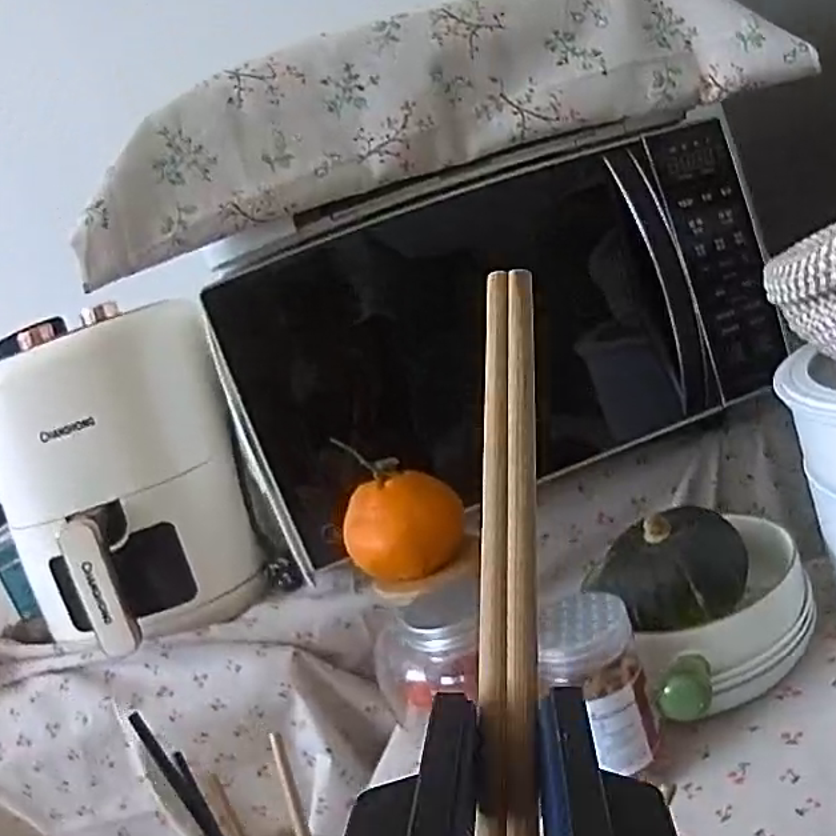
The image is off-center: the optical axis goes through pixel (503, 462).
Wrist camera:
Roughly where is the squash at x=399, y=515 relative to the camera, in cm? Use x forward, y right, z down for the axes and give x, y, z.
(52.6, -7.3, 0.6)
